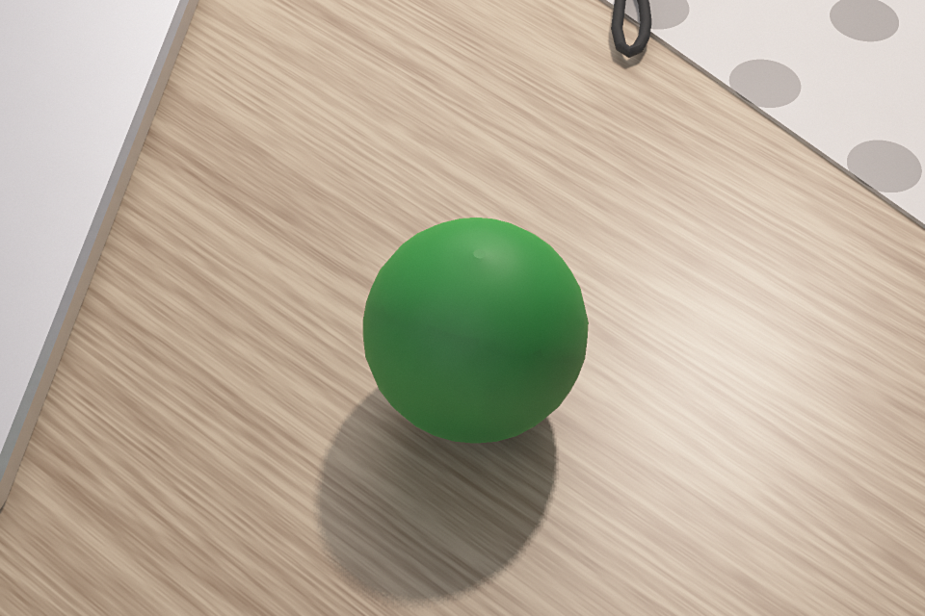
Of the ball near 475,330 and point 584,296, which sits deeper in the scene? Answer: point 584,296
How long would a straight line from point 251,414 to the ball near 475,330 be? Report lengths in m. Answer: 0.076 m
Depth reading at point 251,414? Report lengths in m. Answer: 0.485 m
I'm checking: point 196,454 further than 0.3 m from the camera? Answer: yes
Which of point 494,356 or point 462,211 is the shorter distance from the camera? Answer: point 494,356
